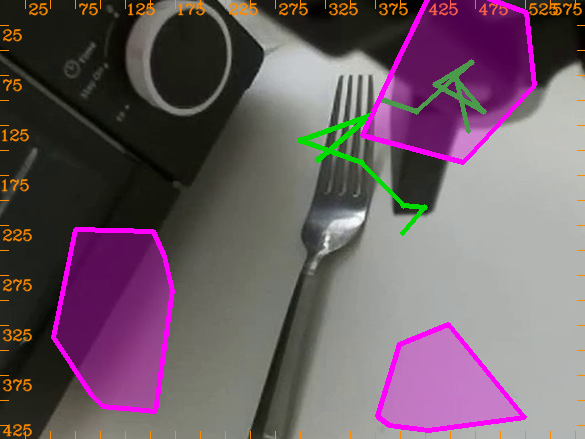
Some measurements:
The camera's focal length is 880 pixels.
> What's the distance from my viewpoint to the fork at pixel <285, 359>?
~346 mm.
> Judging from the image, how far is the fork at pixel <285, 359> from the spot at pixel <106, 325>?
~96 mm.
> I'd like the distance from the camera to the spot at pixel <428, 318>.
~331 mm.
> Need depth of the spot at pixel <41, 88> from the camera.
~323 mm.
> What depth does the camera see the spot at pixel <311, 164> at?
~384 mm.
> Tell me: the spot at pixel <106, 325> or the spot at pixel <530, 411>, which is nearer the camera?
The spot at pixel <530, 411>.
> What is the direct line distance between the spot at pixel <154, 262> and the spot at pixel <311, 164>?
~84 mm.
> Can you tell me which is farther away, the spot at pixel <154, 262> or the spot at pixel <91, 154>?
The spot at pixel <154, 262>.
